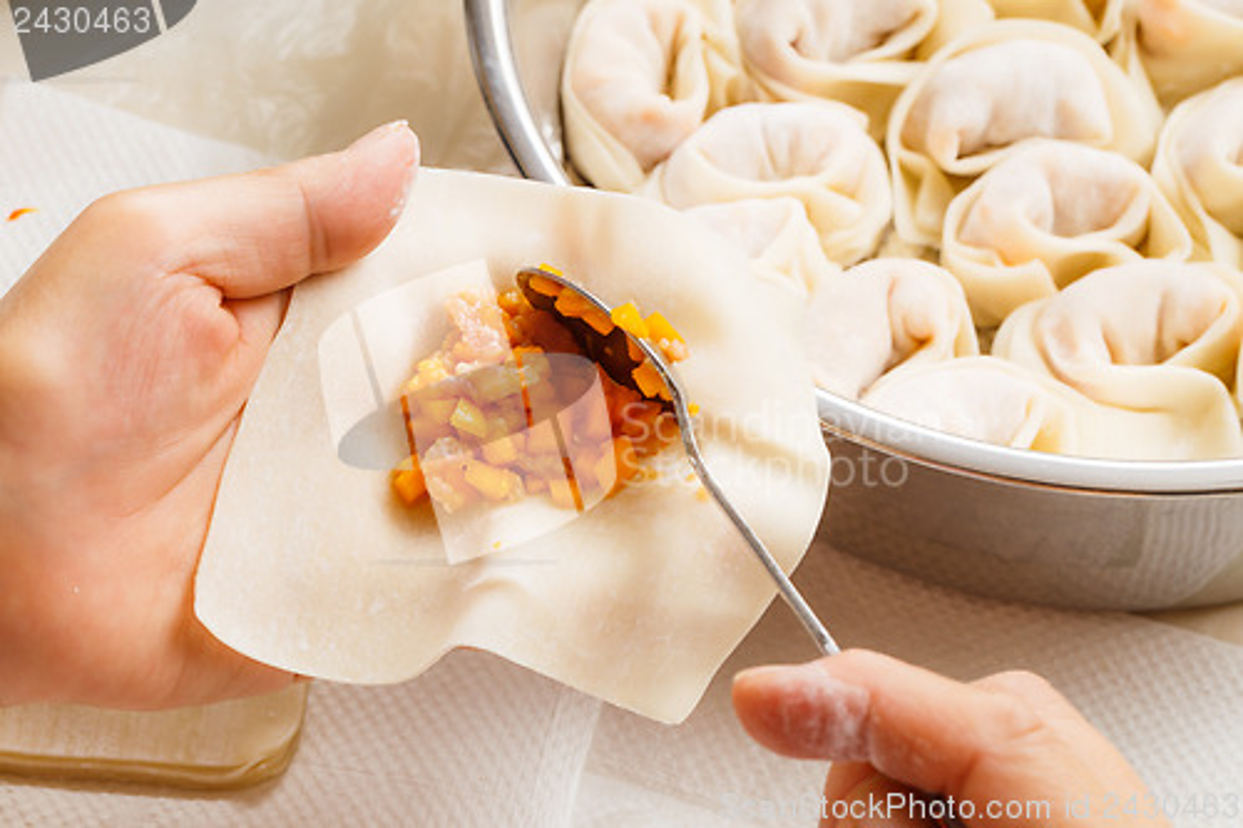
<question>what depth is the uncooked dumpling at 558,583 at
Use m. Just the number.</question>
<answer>0.413</answer>
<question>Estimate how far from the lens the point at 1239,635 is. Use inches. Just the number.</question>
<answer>19.6</answer>
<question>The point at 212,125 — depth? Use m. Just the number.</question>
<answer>0.589</answer>
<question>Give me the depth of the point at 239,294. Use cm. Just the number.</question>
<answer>42.6</answer>
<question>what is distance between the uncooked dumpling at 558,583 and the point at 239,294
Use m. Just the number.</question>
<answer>0.095</answer>
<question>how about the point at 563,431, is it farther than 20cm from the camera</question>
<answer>Yep.</answer>
